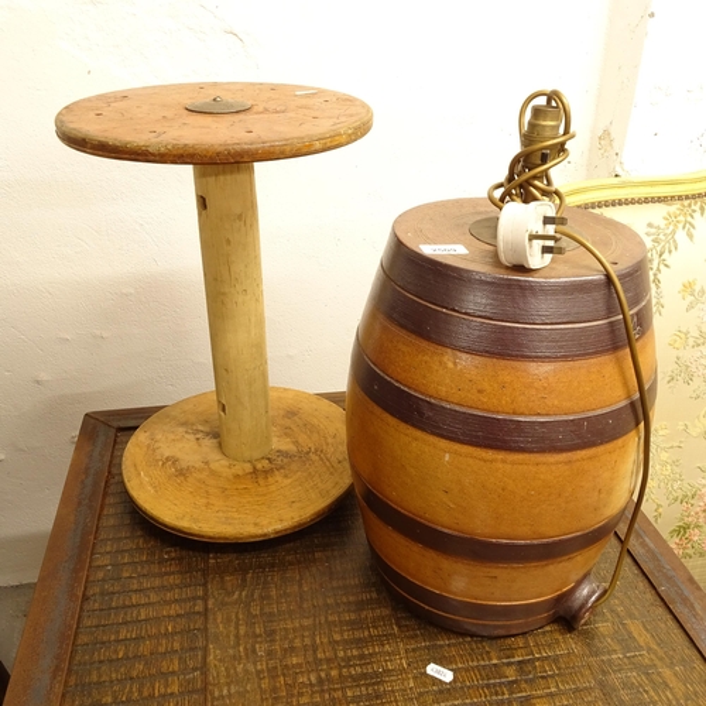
depth of the white paper tag at pixel (444, 250) (cm):
83.6
depth of the ceramic barrel lamp at pixel (500, 401) (cm):
80.2
depth of the point at (461, 322) (cm):
80.7
depth of the wooden cotton reel at pixel (243, 418) (cm):
108.5
